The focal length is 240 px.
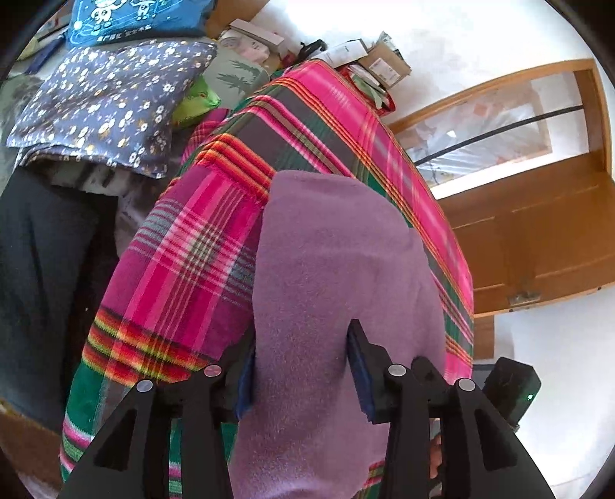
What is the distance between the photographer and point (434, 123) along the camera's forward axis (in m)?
1.170

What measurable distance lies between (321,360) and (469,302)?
2.195ft

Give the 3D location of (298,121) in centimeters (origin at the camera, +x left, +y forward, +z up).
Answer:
(0.8, 19.3, 13.3)

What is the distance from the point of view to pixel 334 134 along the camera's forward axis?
229 mm

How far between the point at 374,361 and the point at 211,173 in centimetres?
13.2

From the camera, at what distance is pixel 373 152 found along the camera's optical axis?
11.37 inches

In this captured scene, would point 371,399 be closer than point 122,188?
Yes

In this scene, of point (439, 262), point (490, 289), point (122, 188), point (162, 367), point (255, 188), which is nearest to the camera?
point (162, 367)

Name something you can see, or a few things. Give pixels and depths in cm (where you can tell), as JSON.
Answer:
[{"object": "flowered pillow", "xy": [103, 107]}, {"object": "bed", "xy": [184, 268], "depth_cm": 11.0}, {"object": "blue bag", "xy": [130, 19]}]

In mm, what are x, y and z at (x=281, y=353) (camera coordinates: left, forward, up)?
(11, 100, -40)

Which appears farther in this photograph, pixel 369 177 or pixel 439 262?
pixel 439 262

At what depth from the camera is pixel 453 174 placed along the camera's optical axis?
4.754 feet

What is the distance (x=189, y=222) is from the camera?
0.379 feet

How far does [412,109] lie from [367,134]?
3.338 ft

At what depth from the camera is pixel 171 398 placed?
0.064 metres

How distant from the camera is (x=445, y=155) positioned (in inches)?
53.00

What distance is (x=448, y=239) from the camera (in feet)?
1.566

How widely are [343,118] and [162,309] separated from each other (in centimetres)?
28.4
